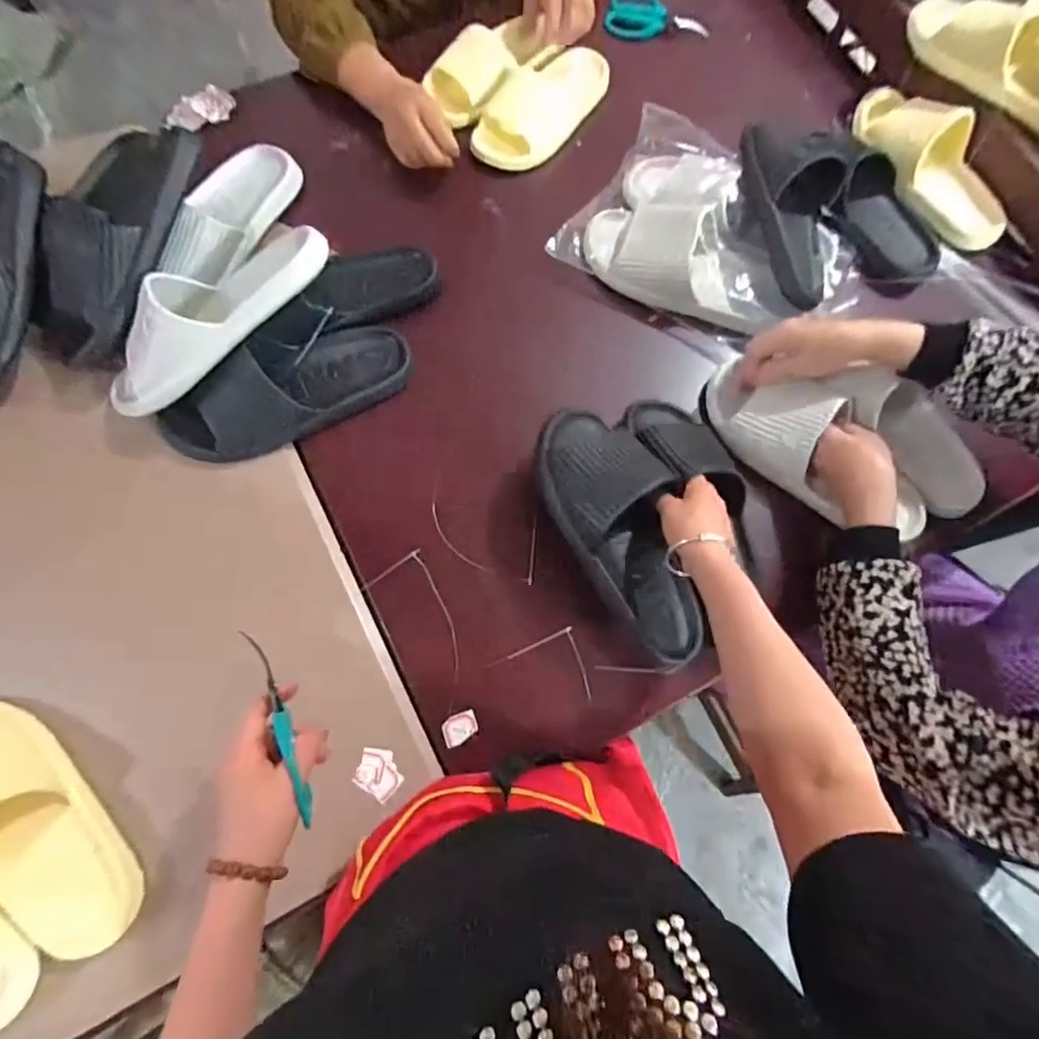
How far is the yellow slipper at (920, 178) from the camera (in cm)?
73.2
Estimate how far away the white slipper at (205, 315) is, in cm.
55.2
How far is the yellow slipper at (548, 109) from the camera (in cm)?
72.9
